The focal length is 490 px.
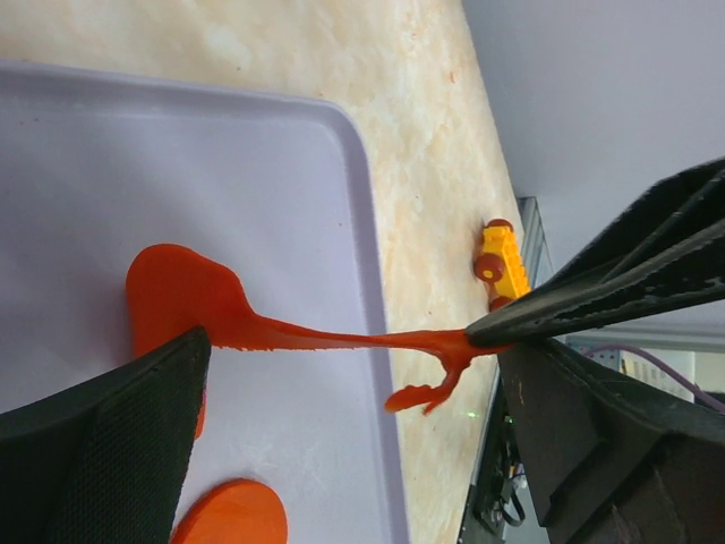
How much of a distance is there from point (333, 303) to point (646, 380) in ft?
2.044

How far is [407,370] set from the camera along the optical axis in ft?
1.123

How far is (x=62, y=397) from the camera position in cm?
8.9

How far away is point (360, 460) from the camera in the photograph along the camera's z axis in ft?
0.929

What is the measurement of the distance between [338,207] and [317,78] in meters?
0.068

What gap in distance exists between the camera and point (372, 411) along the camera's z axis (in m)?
0.294

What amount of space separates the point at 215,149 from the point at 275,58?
64mm

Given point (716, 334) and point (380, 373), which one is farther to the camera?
point (716, 334)

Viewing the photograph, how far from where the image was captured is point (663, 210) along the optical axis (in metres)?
0.138

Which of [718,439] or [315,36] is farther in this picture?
[315,36]

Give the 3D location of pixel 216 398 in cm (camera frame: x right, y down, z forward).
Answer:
(-5.7, 5.0, 19.1)

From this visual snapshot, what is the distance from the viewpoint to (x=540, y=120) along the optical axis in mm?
570

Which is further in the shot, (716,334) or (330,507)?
(716,334)

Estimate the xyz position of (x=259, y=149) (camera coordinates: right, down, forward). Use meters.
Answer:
(-0.045, -0.054, 0.213)

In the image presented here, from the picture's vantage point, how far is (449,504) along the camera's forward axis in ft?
1.336

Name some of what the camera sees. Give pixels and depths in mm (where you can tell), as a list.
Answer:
- thin strand (325, 336)
- yellow toy (500, 258): 453 mm
- flattened orange dough blob (172, 295): 146 mm

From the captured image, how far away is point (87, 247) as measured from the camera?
14.9 centimetres

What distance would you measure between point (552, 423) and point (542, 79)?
51.0 cm
